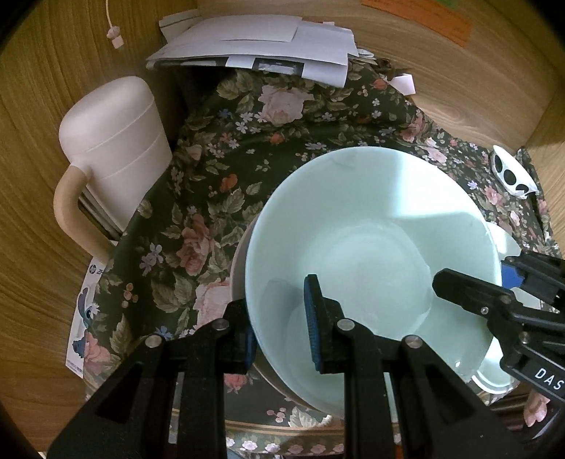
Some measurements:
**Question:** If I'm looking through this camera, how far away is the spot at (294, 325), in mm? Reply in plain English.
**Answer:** Approximately 114 mm.

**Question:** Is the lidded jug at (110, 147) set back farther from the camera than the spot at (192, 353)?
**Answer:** Yes

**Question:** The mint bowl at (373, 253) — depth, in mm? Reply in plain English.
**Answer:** It's about 139 mm away.

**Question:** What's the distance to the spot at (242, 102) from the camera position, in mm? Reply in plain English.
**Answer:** The camera is 222 mm from the spot at (242, 102).

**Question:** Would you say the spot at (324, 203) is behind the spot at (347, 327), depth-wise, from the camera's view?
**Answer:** Yes

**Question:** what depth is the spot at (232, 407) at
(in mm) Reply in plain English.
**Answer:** Depth: 129 mm.

